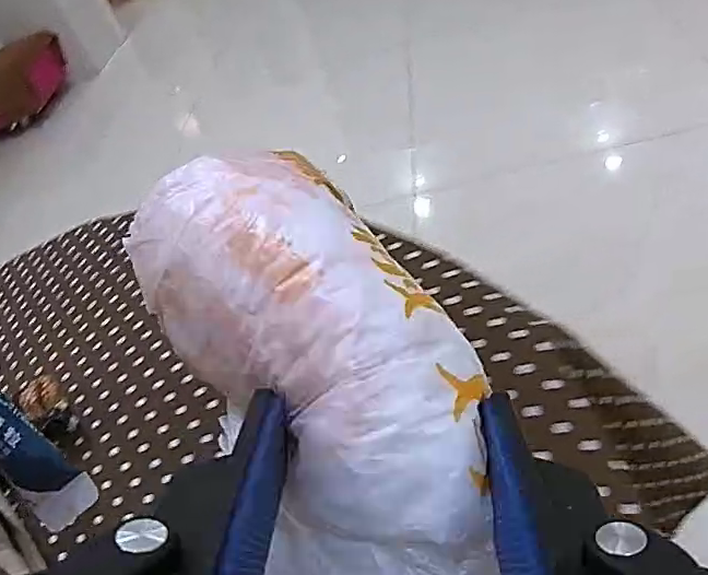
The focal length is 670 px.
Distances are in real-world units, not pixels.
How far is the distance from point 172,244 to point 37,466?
97mm

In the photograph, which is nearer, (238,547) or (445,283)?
(238,547)

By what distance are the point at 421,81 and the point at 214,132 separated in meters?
0.685

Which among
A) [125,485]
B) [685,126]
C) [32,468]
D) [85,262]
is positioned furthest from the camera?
[685,126]

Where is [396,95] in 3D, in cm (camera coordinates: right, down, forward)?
(11.9, -54.7, 187.9)

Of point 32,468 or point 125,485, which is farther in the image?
point 125,485

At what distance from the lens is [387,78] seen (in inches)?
77.43

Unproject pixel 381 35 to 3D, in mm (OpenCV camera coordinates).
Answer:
(92, -859, 2202)

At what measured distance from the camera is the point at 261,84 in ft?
7.345

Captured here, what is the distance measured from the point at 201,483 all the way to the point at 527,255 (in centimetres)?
124.2

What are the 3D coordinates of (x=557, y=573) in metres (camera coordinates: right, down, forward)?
(0.026, 0.037, 0.079)

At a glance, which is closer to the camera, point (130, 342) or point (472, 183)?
point (130, 342)

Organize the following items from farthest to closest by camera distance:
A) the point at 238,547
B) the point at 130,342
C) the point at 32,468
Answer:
the point at 130,342, the point at 32,468, the point at 238,547

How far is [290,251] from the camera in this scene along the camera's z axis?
0.419ft

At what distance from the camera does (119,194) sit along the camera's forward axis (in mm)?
2047

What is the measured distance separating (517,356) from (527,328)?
0.56 inches

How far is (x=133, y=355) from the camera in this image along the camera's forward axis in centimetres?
30.8

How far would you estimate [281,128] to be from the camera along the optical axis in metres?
1.962

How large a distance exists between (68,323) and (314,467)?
10.99 inches

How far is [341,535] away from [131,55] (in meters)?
3.354

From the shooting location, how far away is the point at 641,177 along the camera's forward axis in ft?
4.312

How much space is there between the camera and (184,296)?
132mm

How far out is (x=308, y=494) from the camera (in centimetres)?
11.6
